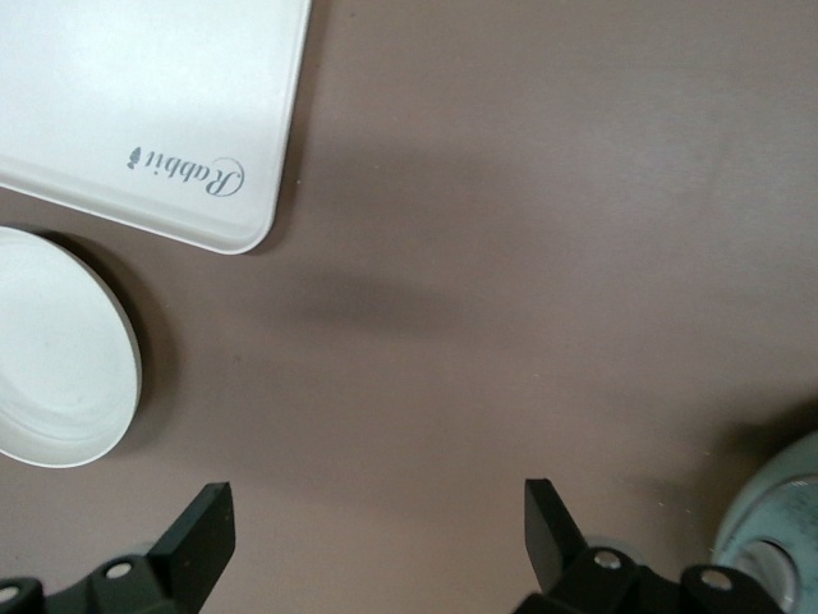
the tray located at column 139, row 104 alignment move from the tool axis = 17.1 cm to the left, 17.7 cm up
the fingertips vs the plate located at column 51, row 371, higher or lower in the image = Lower
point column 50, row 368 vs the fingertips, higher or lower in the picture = Higher
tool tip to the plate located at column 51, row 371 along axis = 24.5 cm
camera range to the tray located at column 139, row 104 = 33.1 cm
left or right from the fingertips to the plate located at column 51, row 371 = Left
